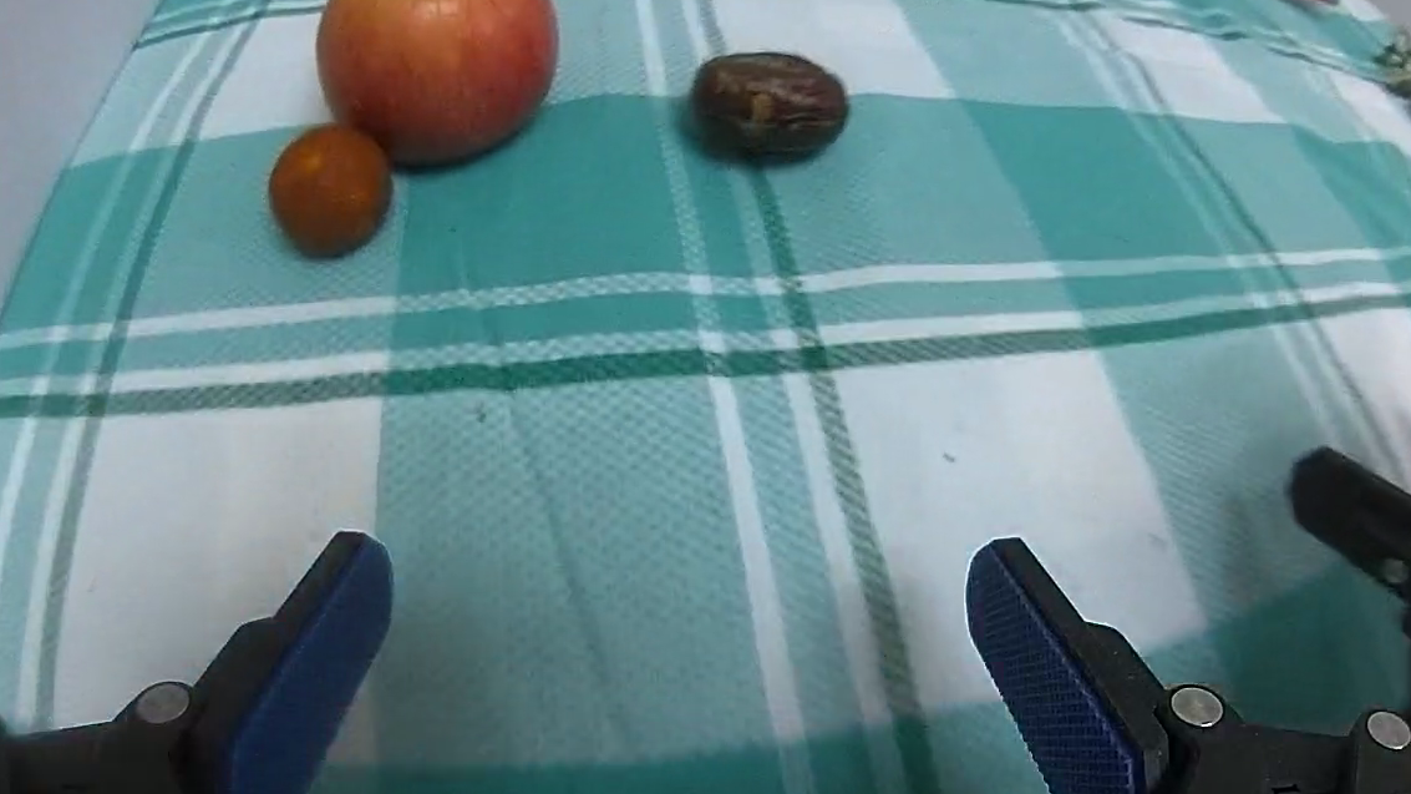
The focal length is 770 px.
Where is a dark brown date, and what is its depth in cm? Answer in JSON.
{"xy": [770, 107], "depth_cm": 18.7}
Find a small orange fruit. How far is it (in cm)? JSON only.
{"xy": [331, 188], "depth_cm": 16.4}
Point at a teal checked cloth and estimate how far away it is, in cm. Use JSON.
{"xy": [686, 379], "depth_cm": 16.0}
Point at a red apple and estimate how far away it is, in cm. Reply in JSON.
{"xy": [437, 55], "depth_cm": 16.6}
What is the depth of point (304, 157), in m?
0.163
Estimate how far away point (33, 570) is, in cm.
12.0
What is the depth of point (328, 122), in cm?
21.0
